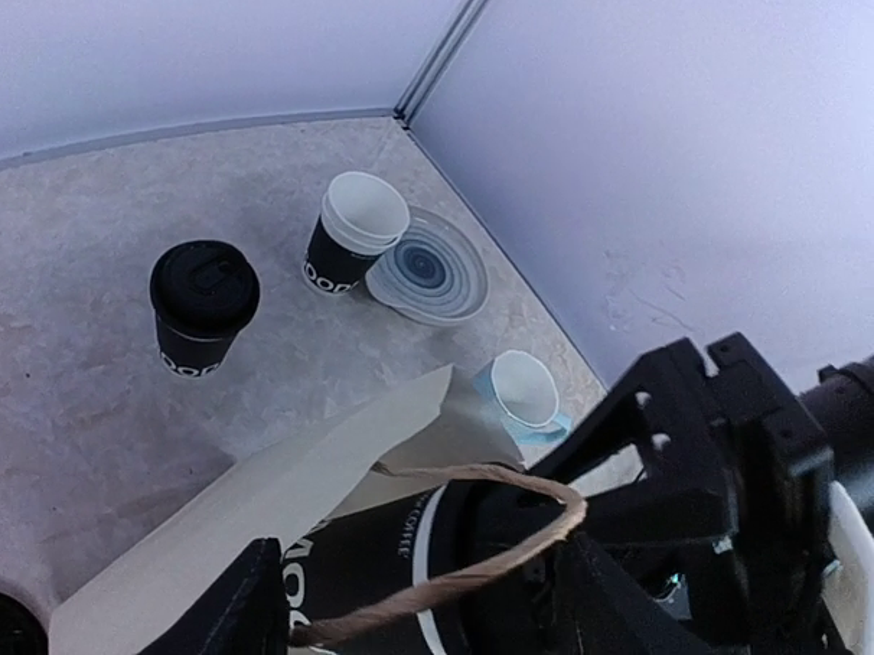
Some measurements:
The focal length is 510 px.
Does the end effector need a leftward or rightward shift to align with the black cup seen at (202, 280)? left
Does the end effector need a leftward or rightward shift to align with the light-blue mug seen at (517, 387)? right
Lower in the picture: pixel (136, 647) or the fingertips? pixel (136, 647)
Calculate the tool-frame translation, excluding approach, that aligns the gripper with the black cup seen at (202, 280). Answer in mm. 161mm to the left / 53mm down
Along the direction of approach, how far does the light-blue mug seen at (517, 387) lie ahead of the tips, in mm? roughly 338mm
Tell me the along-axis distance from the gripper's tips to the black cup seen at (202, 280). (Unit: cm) roughly 27.6cm
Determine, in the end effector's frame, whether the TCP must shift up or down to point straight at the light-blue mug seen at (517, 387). down
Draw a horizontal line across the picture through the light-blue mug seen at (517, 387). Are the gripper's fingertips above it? no
